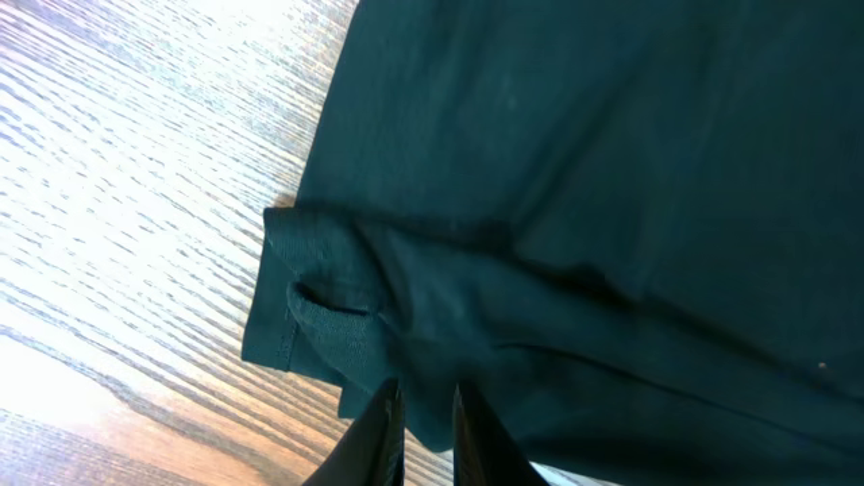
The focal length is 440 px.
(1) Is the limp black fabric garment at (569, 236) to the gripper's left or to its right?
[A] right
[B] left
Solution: [A] right
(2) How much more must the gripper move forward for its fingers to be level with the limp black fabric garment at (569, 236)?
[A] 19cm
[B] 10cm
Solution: [B] 10cm
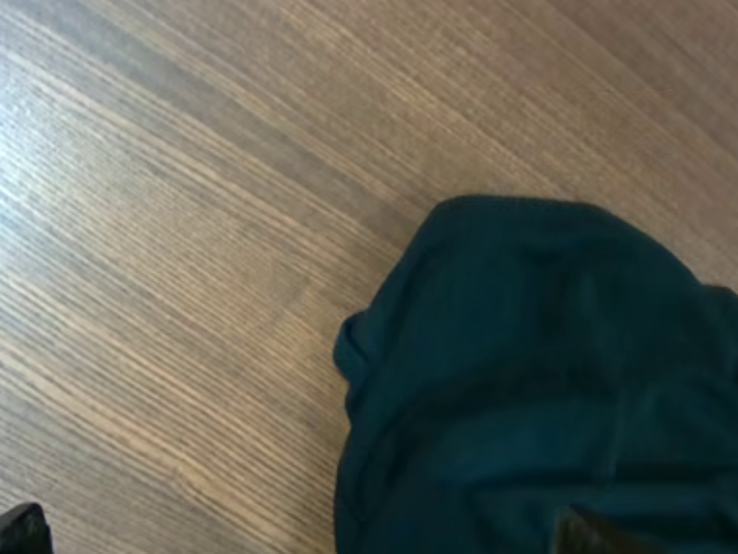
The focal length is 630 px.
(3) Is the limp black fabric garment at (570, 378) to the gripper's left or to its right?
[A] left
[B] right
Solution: [B] right
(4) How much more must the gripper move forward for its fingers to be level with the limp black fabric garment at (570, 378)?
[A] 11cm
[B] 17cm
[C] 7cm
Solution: [B] 17cm
